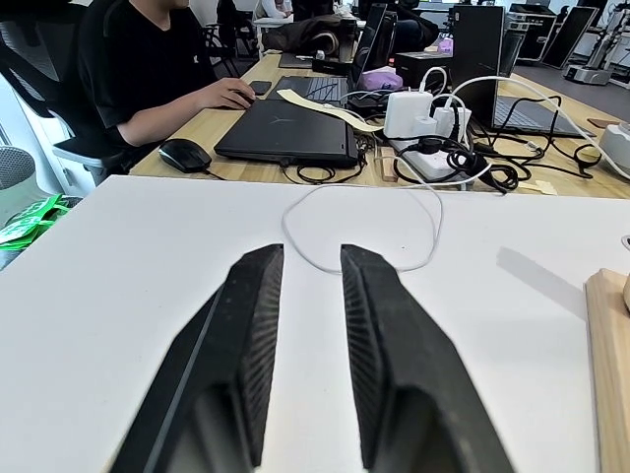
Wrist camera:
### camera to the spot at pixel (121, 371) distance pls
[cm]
About 23.0 cm.

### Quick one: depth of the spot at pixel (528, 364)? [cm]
About 24.4 cm.

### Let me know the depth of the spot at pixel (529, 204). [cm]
About 43.5 cm.

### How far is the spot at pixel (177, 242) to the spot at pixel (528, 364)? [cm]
About 36.2 cm.

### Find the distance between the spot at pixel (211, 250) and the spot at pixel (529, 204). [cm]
About 44.5 cm.

